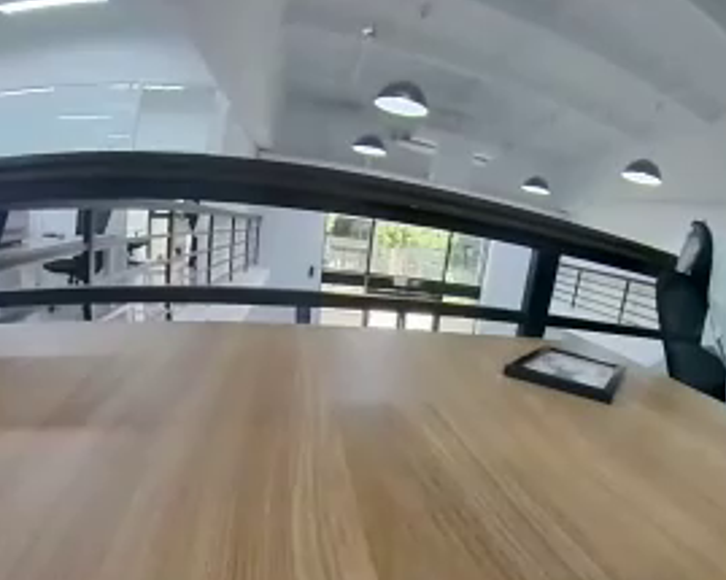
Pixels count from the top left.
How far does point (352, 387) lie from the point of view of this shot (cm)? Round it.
45 centimeters

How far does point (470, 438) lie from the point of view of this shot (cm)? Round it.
33 centimeters

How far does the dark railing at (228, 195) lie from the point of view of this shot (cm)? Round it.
80 centimeters

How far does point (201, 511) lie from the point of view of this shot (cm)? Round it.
23 centimeters

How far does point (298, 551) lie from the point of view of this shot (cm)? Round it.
20 centimeters

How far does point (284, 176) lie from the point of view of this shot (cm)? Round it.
79 centimeters

